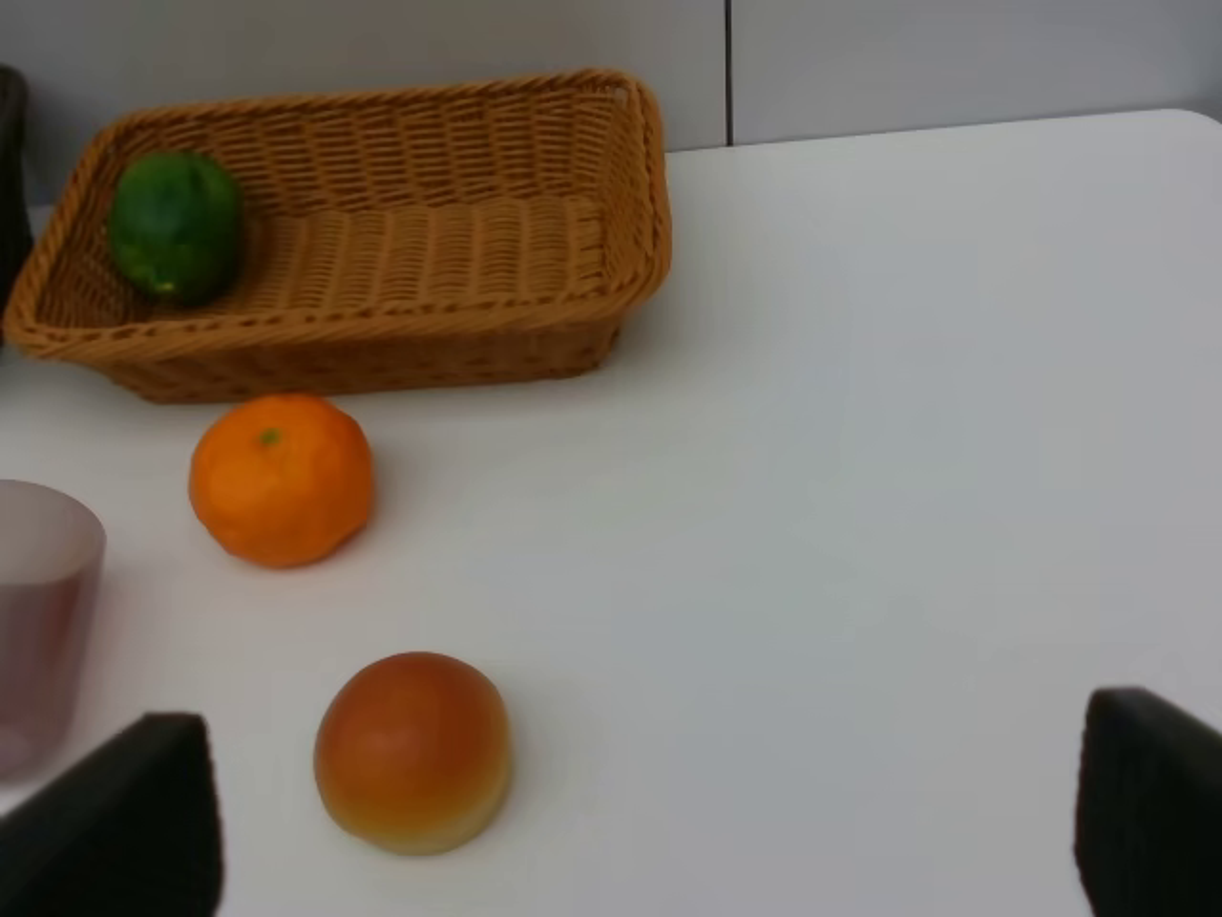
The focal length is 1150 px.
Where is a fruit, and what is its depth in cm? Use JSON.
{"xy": [281, 469], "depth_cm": 45.6}
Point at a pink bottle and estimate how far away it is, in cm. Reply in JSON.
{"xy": [52, 543], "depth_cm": 44.6}
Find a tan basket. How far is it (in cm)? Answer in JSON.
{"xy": [455, 234], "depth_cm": 61.2}
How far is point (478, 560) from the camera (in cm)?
47.7
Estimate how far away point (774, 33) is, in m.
0.613
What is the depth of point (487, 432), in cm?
52.7
